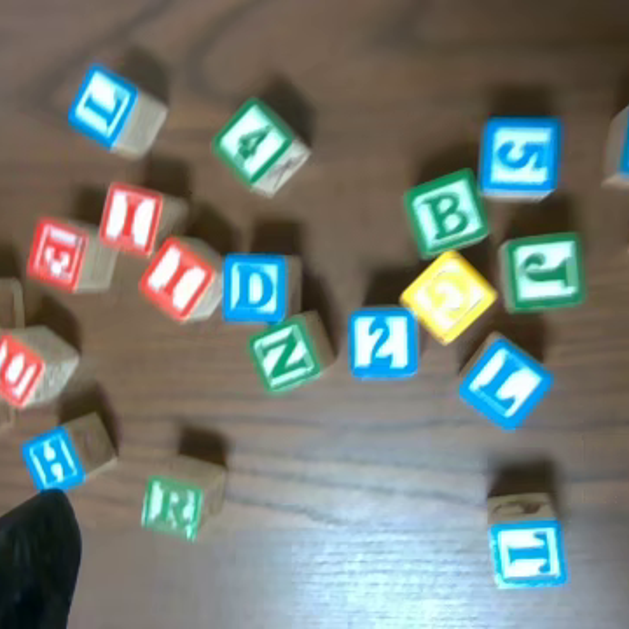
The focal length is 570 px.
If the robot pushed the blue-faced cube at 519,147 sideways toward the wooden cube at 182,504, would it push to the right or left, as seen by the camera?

Left

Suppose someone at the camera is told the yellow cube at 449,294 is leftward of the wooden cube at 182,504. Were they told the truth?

No

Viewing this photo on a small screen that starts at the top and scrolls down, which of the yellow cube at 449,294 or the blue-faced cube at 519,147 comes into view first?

The blue-faced cube

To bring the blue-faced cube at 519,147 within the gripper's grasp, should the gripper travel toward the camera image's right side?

Yes

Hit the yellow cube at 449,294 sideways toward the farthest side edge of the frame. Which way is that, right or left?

Left

